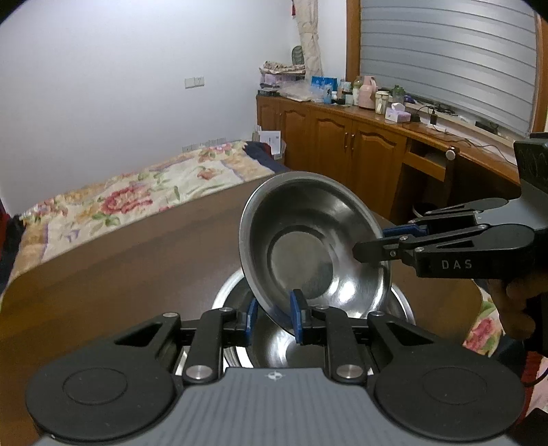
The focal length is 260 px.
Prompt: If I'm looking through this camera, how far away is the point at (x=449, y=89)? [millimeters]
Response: ~1144 mm

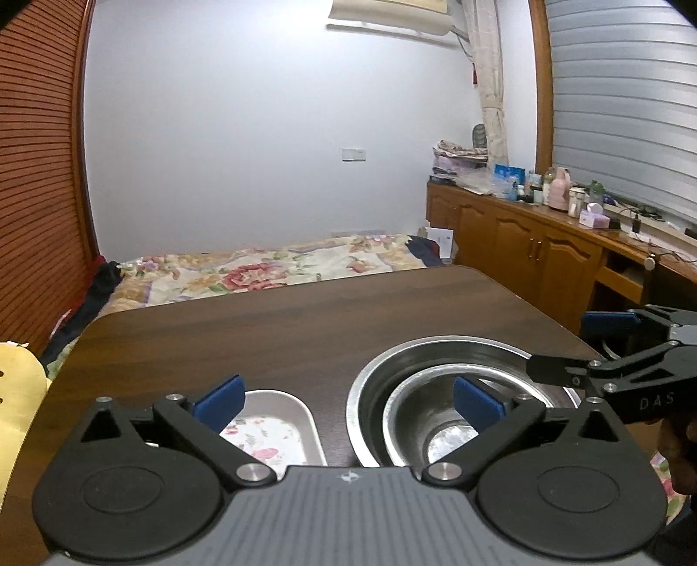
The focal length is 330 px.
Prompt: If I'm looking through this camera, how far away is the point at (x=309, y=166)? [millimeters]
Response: ~2090 mm

